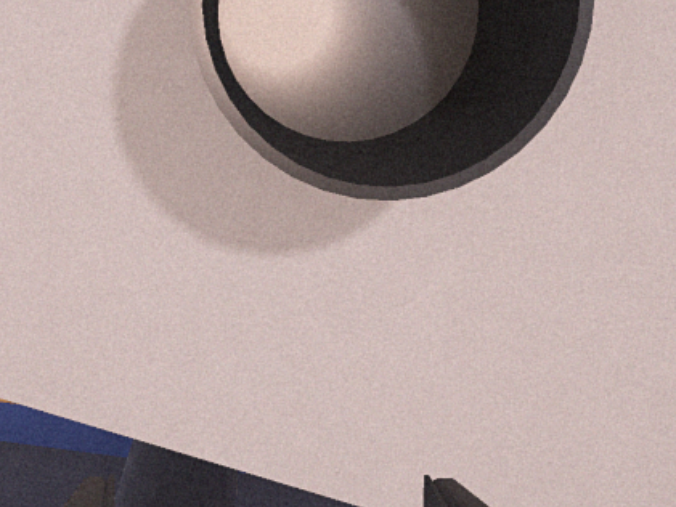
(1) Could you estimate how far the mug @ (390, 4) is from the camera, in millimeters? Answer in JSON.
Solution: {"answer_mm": 343}
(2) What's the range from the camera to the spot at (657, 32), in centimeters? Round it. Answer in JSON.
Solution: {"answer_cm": 35}
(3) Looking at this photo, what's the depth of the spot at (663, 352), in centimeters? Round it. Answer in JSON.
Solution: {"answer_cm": 37}
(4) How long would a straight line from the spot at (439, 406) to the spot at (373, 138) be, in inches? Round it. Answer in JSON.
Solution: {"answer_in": 4}
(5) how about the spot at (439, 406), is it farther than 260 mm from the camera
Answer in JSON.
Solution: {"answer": true}
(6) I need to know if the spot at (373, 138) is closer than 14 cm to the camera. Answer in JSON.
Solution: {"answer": false}
